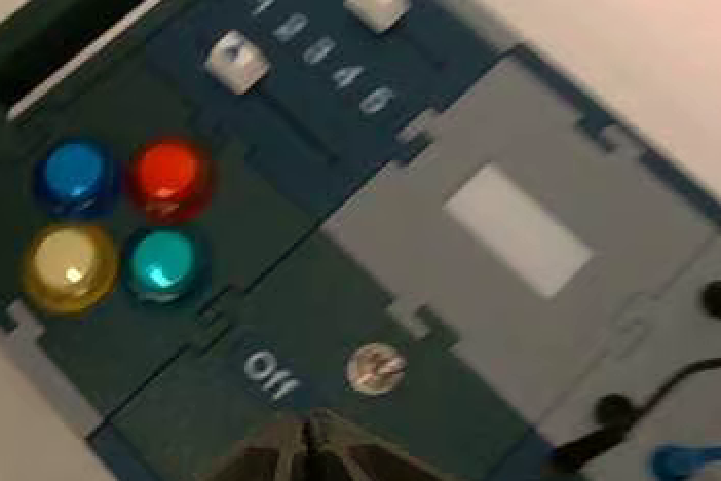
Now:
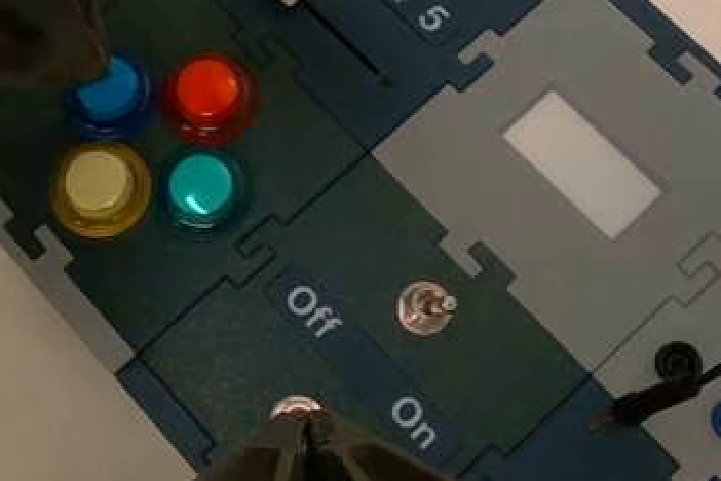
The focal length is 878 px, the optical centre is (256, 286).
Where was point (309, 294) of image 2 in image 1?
[266, 359]
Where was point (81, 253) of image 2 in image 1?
[51, 327]
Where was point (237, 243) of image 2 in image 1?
[198, 313]
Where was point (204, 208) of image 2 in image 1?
[166, 281]
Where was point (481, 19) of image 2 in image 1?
[420, 100]
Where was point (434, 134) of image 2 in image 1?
[380, 207]
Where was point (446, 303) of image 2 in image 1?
[395, 363]
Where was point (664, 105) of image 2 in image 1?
[592, 174]
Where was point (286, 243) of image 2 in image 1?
[244, 312]
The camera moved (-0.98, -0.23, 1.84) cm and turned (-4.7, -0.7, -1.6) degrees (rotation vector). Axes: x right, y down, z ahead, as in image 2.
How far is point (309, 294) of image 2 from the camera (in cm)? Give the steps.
Same point in image 1: (266, 359)
Lens distortion: small
Without the rotation = (266, 359) rotated by (4.7, 0.7, 1.6) degrees = (276, 287)
Disparity in x = 276 − 309 = -33 px
Pixels from centre = 276 − 256 = 20 px
Depth = (focal length × move right − pixels from centre × move ahead) ÷ disparity = (878 × (-0.98) − 20 × 1.84) ÷ (-33) = (-860.44 − 36.8) ÷ (-33) = -897.24 ÷ (-33) = 27.2 cm
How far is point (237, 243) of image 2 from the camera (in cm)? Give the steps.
Same point in image 1: (198, 313)
Lens distortion: small
Without the rotation = (198, 313) rotated by (4.7, 0.7, 1.6) degrees = (209, 239)
Disparity in x = 209 − 237 = -28 px
Pixels from centre = 209 − 256 = -47 px
Depth = (focal length × move right − pixels from centre × move ahead) ÷ disparity = (878 × (-0.98) − (-47) × 1.84) ÷ (-28) = (-860.44 − (-86.48)) ÷ (-28) = -773.96 ÷ (-28) = 27.6 cm
